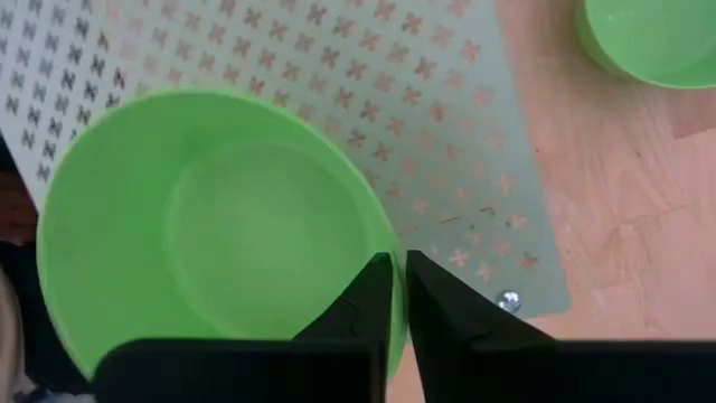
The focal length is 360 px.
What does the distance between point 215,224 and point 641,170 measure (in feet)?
0.936

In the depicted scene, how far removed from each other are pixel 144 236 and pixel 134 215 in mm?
10

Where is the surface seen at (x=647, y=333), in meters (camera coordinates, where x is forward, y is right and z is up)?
(0.284, 0.227, -0.103)

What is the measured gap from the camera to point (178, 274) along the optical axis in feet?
0.514

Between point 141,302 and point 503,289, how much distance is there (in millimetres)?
144

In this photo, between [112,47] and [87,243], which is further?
[112,47]

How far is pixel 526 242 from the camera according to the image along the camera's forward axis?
13.9cm

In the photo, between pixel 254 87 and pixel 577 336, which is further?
pixel 577 336

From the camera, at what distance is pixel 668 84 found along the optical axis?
225mm

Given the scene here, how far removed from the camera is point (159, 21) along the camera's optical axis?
14.7 centimetres

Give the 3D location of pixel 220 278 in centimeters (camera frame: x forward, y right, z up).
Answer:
(15.7, -6.1, -3.2)

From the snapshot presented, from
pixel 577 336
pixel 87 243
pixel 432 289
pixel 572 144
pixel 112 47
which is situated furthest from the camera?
pixel 577 336

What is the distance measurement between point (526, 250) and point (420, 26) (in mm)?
93

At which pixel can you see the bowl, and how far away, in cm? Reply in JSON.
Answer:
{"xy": [213, 224], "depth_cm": 15.5}

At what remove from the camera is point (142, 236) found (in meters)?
0.147

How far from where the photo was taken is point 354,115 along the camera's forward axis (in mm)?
141

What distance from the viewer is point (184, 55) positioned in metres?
0.147

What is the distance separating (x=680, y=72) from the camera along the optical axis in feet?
0.760
